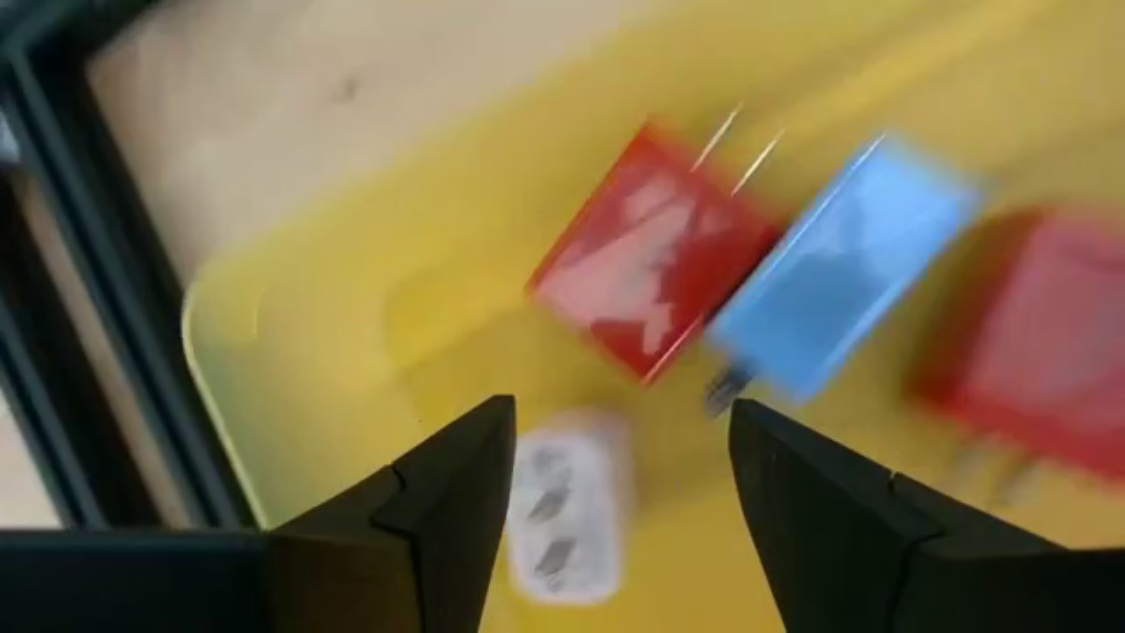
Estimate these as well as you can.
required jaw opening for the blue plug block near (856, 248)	2.7 centimeters
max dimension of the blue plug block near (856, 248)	5.9 centimeters
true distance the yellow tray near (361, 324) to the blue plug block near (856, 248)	15.6 centimeters
